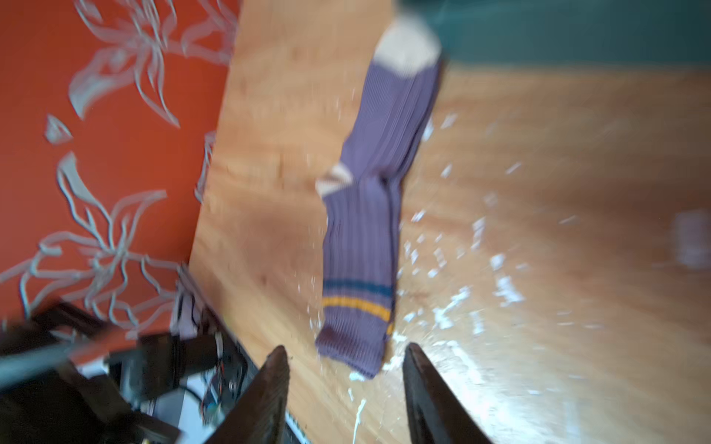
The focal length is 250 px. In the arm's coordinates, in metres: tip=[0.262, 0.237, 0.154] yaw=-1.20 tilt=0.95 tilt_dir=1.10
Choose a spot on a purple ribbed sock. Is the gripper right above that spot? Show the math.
Purple ribbed sock: pixel (359, 190)
Going straight down, the gripper lands at: (466, 307)
Error right in the image ≈ -0.098 m
Error up in the image ≈ 0.107 m
Image right, in the arm's axes = (cos(yaw), sin(yaw)) = (cos(-1.20), sin(-1.20)) = (0.362, -0.932)
Image up, in the arm's axes = (-sin(yaw), cos(yaw)) = (0.932, 0.362)
Move = error right * image right + error up * image up = -0.098 * (0.362, -0.932) + 0.107 * (0.932, 0.362) = (0.064, 0.130) m
Goal = tip + move = (0.262, 0.237) + (0.064, 0.130) = (0.326, 0.367) m
Length of the move = sqrt(0.064^2 + 0.130^2) = 0.145 m
Lined up (within 0.02 m)? 0.145 >= 0.02, so no
